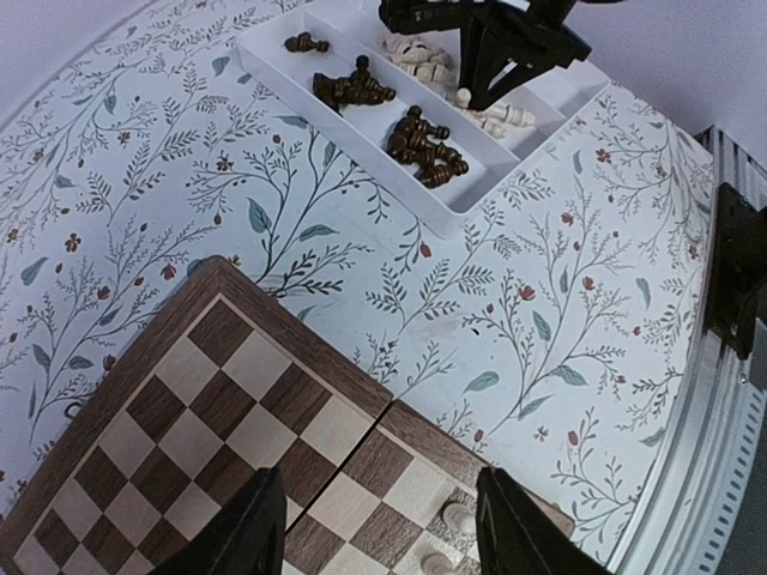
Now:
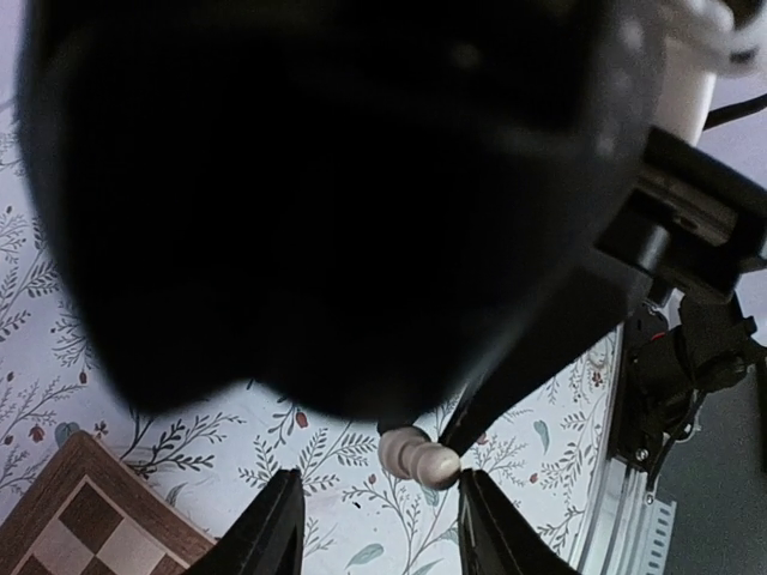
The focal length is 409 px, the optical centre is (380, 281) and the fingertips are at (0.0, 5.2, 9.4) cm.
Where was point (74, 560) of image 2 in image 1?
[198, 375]
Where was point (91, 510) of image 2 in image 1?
[222, 326]
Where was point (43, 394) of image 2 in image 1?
[177, 237]
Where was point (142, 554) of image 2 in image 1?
[268, 364]
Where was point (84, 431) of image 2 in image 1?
[220, 256]
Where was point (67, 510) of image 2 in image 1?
[197, 328]
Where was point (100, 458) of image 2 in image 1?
[235, 276]
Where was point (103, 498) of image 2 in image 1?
[235, 313]
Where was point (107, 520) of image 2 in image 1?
[236, 333]
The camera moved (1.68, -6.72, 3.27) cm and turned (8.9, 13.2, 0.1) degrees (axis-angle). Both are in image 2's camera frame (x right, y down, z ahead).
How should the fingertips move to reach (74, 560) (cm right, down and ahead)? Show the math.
Match in image 1: (198, 375)
Lens distortion: too large to triangulate
Depth by eye ≈ 14.3 cm
Right of the camera ≈ -16.7 cm
Down from the camera ≈ 15.2 cm
Offset = (right, down, depth) − fingertips = (-16.7, 15.2, 14.3) − (0.0, 5.2, 9.4) = (-16.7, 10.0, 4.9) cm
Would the fingertips close on that exact spot? no
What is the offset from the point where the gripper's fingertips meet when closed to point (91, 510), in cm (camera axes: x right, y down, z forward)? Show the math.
Match in image 1: (222, 326)
Lens distortion: too large to triangulate
Depth by eye ≈ 16.2 cm
Right of the camera ≈ -16.0 cm
Down from the camera ≈ 12.7 cm
Offset = (right, down, depth) − fingertips = (-16.0, 12.7, 16.2) − (0.0, 5.2, 9.4) = (-16.0, 7.5, 6.8) cm
Would the fingertips close on that exact spot? no
